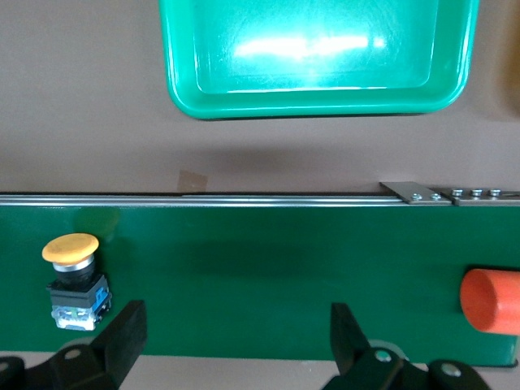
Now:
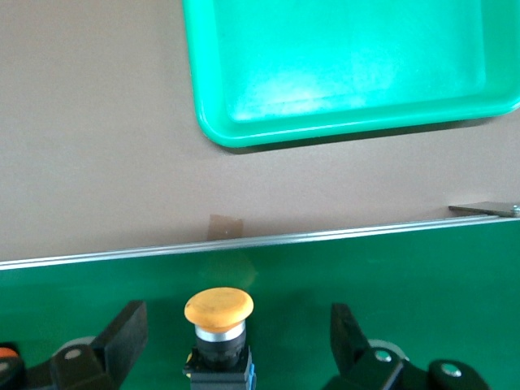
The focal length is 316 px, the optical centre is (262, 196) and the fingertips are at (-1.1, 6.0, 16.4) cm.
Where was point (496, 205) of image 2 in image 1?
[412, 187]
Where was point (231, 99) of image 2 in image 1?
[200, 69]
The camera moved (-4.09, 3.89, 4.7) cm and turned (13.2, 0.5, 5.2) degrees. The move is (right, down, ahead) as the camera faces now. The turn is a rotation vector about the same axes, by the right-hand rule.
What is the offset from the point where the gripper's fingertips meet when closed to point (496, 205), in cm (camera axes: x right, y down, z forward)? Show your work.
Match in image 1: (412, 187)
Lens distortion: small
Corrected for the turn = (412, 187) rotated by (-13.2, -0.5, -5.2) degrees = (413, 247)
Parallax in x = 413 - 496 = -83 px
Pixels from centre = 413 - 262 = 151 px
Depth = (focal length × move right - pixels from centre × move ahead) / parallax = (316 × (-4.09) - 151 × 4.7) / (-83) = (-1292.44 - 709.7) / (-83) = -2002.14 / (-83) = 24.1 cm
Right of the camera ≈ 18.1 cm
Down from the camera ≈ 0.7 cm
Offset = (right, down, depth) - fingertips = (18.1, 0.7, 24.1) - (-1.1, 6.0, 16.4) = (19.2, -5.3, 7.7) cm
Between the fingers? no
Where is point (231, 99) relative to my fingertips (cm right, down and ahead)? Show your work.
Match in image 1: (200, 69)
Lens distortion: small
Corrected for the turn = (200, 69) rotated by (-13.2, -0.5, -5.2) degrees = (193, 153)
Parallax in y = 153 - 99 = 54 px
Pixels from centre = 153 - 196 = -43 px
Depth = (focal length × move down - pixels from centre × move ahead) / parallax = (316 × 3.89 - (-43) × 4.7) / 54 = (1229.24 - (-202.1)) / 54 = 1431.34 / 54 = 26.5 cm
Right of the camera = (x - centre x) × depth / focal length = (231 - 262) × 26.5 / 316 = -2.6 cm
Down from the camera = (y - centre y) × depth / focal length = (99 - 196) × 26.5 / 316 = -8.1 cm
Offset = (right, down, depth) - fingertips = (-2.6, -8.1, 26.5) - (-1.1, 6.0, 16.4) = (-1.5, -14.1, 10.1) cm
Between the fingers? no
